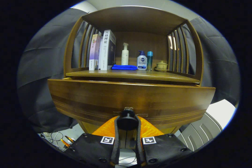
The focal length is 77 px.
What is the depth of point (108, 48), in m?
0.35
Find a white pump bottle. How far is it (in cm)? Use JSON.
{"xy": [125, 55], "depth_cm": 44.4}
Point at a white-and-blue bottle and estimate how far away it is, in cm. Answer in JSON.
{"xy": [141, 61], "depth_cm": 44.8}
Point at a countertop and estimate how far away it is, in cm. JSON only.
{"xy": [132, 74], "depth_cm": 23.6}
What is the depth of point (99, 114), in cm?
16.1
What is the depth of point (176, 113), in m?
0.15
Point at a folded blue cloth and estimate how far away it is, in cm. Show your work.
Pixel: (124, 67)
Edges: (111, 67), (137, 67)
Span in pixels = 137 − 111 = 26 px
Real span ≈ 14.0 cm
Depth = focal length × real span / span in pixels = 77 × 14.0 / 26 = 41.5 cm
